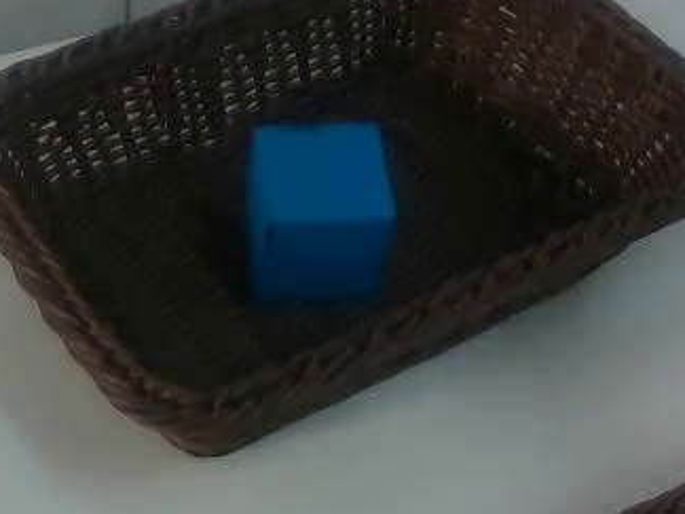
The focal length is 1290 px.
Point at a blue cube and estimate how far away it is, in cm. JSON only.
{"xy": [318, 187], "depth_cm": 49.7}
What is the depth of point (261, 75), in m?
0.578
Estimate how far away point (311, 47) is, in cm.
58.5
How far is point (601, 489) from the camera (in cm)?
50.6
